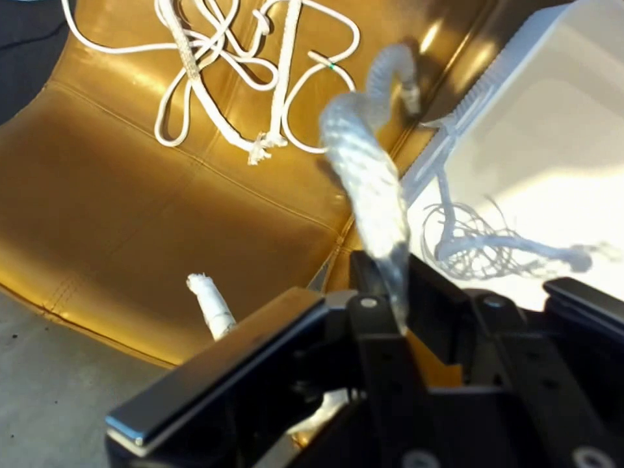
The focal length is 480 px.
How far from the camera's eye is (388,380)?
9.0 cm

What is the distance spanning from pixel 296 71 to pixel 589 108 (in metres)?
0.31

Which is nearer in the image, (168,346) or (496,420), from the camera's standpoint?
(496,420)

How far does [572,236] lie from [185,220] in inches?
15.42

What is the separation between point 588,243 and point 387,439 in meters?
0.41

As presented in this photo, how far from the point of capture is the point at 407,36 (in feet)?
1.70

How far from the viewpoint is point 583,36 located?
350mm

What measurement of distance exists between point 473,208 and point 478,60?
0.18 meters

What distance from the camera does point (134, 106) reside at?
60.4cm

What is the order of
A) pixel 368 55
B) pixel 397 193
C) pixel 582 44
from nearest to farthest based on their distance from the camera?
1. pixel 397 193
2. pixel 582 44
3. pixel 368 55

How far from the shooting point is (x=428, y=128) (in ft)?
1.77

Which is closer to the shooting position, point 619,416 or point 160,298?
point 619,416

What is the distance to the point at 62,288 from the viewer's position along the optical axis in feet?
1.42

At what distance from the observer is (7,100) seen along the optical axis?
145.3 cm

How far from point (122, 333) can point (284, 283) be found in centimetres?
16.9

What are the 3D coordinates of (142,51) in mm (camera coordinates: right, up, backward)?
(-209, 225, -586)

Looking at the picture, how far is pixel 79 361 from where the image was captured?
1.716 feet

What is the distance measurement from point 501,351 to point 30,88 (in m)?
1.66

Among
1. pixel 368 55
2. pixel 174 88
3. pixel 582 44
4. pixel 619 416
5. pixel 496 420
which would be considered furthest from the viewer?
pixel 174 88

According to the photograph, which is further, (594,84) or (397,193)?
(594,84)

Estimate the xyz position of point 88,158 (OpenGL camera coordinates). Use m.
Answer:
(-0.261, 0.088, -0.554)

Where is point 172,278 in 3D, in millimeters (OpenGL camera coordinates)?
(-138, -44, -471)

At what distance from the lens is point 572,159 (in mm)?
389
